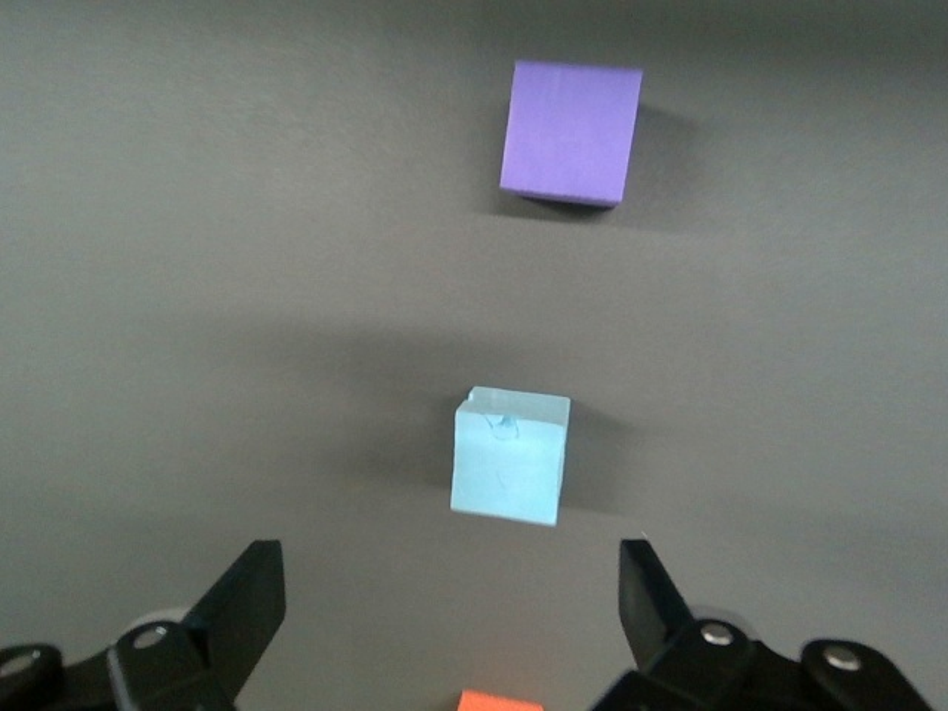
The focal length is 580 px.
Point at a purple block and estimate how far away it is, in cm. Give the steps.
Position in the image: (571, 131)
Edges: (508, 124), (632, 140)
Apparent span = √((632 - 508)² + (140 - 124)²) = 125 px
True span ≈ 6.1 cm
Distance from the camera = focal length · true span / apparent span = 580 · 6.1 / 125 = 28.3 cm
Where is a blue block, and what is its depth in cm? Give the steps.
Position in the image: (508, 458)
Edges: (500, 516), (515, 392)
Apparent span = √((515 - 500)² + (516 - 392)²) = 125 px
True span ≈ 7.5 cm
Distance from the camera = focal length · true span / apparent span = 580 · 7.5 / 125 = 34.8 cm
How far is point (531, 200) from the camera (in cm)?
34.4
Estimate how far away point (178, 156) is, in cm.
37.9
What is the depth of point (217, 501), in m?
0.428
